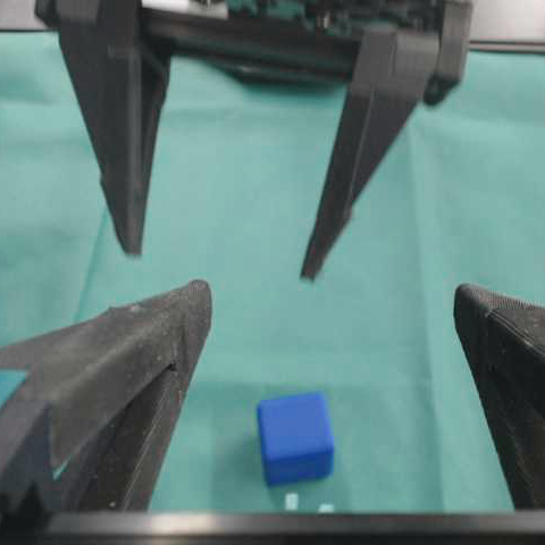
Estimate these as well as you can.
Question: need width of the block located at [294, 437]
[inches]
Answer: Close to 1.5 inches.

